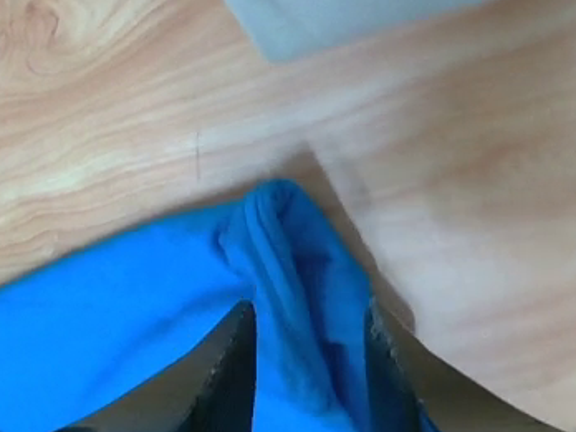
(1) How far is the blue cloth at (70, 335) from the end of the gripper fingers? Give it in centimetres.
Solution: 12.6
